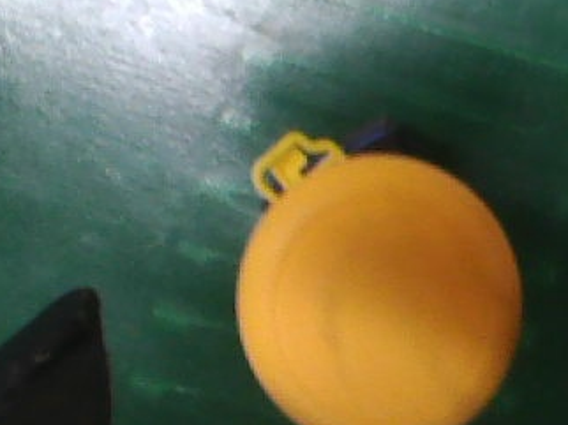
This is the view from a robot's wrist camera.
* **breadth of the yellow button (cm):** 4
